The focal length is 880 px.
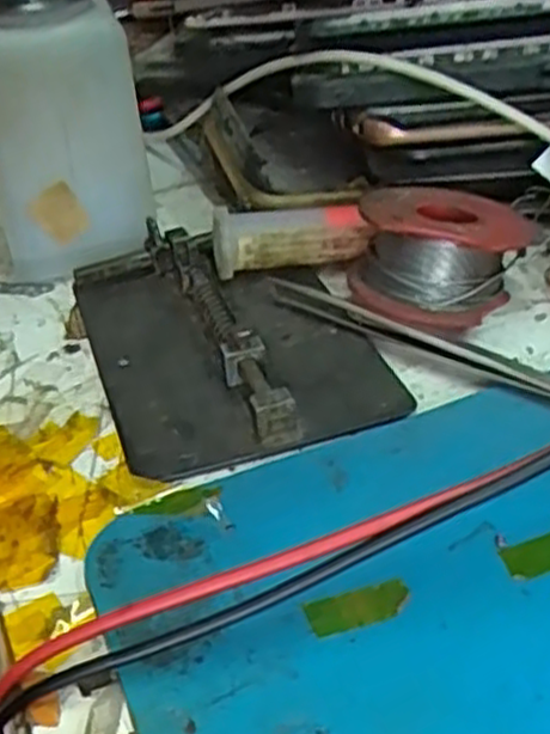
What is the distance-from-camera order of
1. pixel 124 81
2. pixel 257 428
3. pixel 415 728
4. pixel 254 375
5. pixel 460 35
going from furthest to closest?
1. pixel 460 35
2. pixel 124 81
3. pixel 254 375
4. pixel 257 428
5. pixel 415 728

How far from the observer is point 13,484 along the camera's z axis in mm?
228

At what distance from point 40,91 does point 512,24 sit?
0.160m

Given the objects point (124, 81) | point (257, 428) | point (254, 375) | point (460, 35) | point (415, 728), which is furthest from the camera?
point (460, 35)

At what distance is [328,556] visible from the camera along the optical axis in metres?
0.173

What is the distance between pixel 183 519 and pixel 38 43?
0.158m

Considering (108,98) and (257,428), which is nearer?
(257,428)

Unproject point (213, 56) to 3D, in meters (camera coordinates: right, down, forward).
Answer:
(-0.027, -0.134, 0.396)

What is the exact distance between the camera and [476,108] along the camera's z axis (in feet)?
1.014

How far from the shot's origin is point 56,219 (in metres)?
0.302

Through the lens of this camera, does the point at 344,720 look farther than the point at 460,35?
No

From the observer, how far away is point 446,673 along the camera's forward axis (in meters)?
0.171

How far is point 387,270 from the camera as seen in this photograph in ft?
0.887

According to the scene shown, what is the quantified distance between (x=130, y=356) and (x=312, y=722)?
0.139 m

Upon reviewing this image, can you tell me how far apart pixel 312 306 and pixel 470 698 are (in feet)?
0.476

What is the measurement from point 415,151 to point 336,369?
0.093m

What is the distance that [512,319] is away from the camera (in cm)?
27.7

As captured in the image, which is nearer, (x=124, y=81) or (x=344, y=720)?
(x=344, y=720)

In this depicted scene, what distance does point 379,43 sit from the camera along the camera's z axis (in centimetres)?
31.7

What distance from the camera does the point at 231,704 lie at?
16.6 centimetres

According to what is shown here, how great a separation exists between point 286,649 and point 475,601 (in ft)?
0.139

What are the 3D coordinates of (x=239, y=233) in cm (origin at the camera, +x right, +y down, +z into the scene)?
(-1.2, -4.3, 29.0)

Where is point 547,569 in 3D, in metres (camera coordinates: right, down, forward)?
(0.059, 0.044, 0.191)
